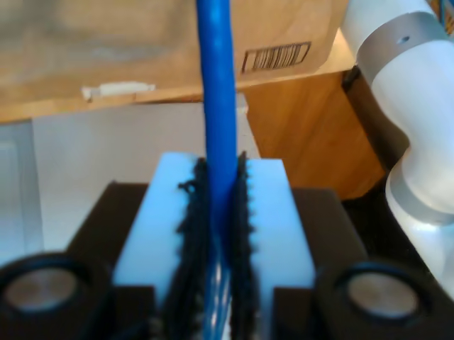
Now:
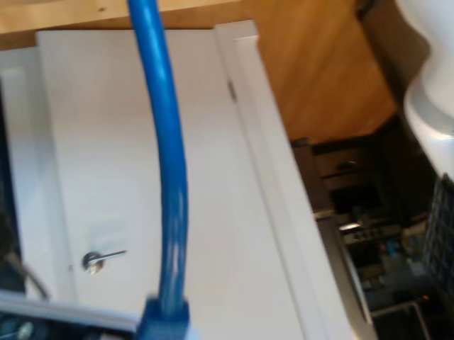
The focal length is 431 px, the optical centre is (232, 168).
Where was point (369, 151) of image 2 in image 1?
[361, 214]
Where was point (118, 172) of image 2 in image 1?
hidden
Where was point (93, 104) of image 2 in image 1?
[83, 174]
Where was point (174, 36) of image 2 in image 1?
[167, 107]
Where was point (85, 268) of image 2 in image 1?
out of view
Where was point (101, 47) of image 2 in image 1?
[94, 119]
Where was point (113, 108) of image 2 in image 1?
[104, 177]
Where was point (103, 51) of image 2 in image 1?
[96, 122]
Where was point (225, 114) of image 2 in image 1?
hidden
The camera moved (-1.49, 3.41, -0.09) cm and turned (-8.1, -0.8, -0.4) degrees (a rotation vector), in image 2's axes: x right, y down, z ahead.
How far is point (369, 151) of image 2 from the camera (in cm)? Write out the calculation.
Match in image 1: (361, 214)
Lens distortion: small
With the camera's turn undone = (361, 214) rotated by (8.1, 0.8, 0.4) degrees = (367, 154)
Shift in y = 154 - 151 = 3 px, too small to triangulate
Estimated depth ≈ 427.2 cm
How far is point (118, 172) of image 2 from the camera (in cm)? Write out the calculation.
Match in image 1: hidden, so can't triangulate
Estimated depth ≈ 169.5 cm
